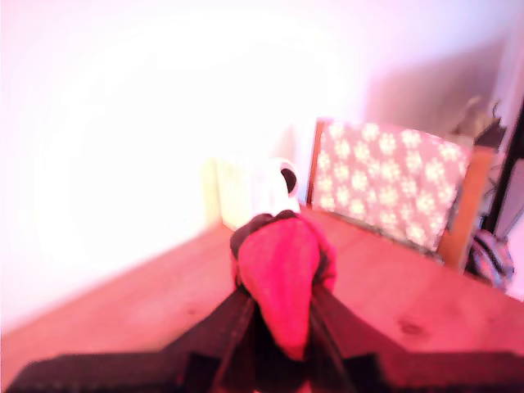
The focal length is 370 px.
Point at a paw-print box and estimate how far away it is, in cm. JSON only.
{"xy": [389, 181], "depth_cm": 63.3}
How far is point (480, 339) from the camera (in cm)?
47.2
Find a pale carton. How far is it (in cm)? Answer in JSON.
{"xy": [231, 192], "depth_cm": 66.7}
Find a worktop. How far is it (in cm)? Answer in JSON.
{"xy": [148, 295], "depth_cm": 56.5}
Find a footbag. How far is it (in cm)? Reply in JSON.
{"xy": [278, 274], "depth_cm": 10.1}
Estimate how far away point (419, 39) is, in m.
0.981
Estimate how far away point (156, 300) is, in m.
0.556
